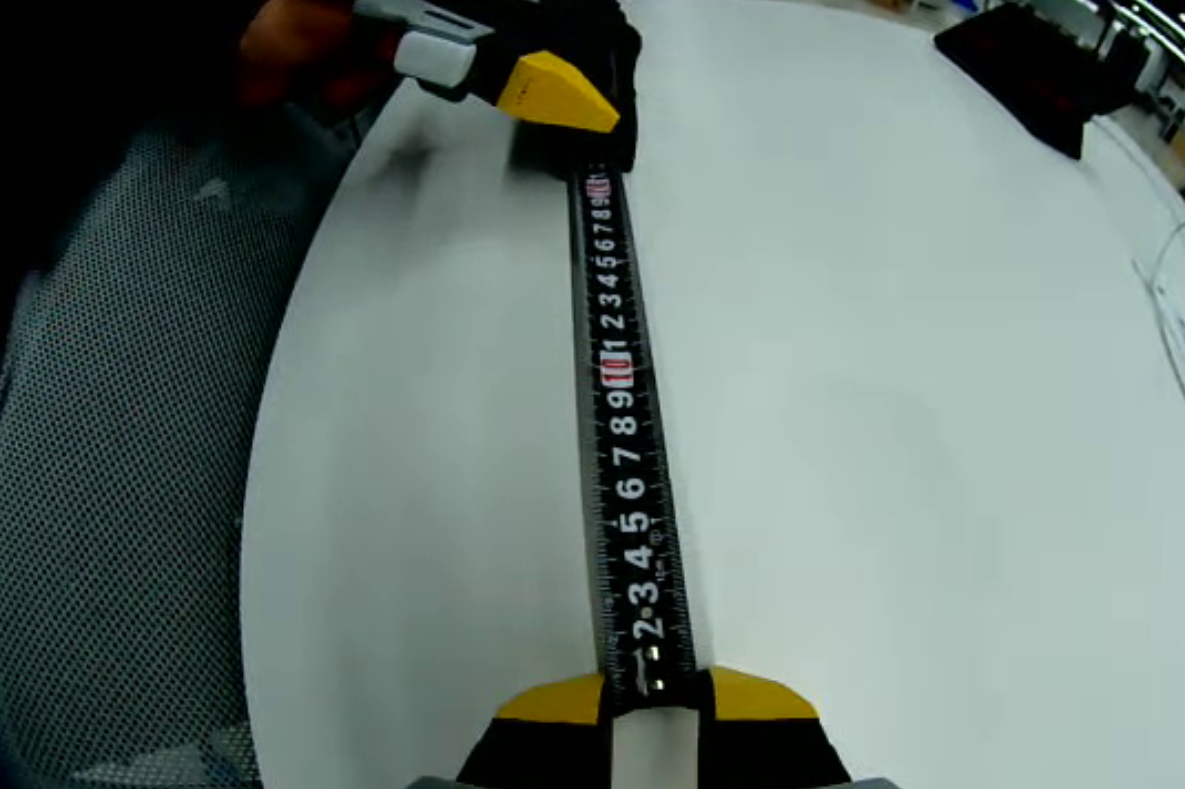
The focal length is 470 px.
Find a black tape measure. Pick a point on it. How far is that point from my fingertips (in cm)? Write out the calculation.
Where the fingertips would meet: pixel (668, 652), depth ≈ 12.5 cm
Black tape measure: pixel (634, 546), depth ≈ 11.8 cm
Ahead = object depth - fingertip depth = 11.8 - 12.5 = -0.7 cm
Right of the fingertips ≈ -0.9 cm
Down from the fingertips ≈ -3.4 cm
Straight-line distance = √(ahead² + right² + down²) = √((-0.7)² + (-0.9)² + (-3.4)²) = 3.6 cm
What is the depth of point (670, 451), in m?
0.15
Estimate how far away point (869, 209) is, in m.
0.19
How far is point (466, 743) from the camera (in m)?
0.12
